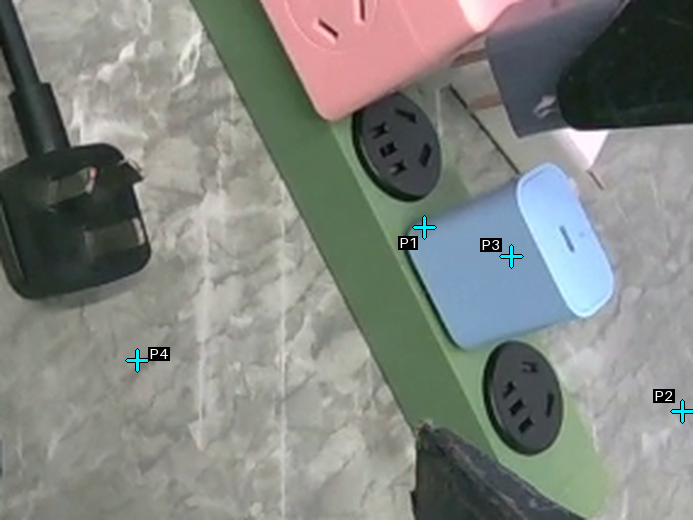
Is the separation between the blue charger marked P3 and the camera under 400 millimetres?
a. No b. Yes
b
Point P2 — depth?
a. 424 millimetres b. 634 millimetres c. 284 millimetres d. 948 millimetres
a
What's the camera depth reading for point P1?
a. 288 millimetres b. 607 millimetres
a
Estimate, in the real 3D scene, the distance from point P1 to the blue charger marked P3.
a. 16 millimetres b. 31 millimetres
b
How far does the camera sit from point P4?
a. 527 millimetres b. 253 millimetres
b
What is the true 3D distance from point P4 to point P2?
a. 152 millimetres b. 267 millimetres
b
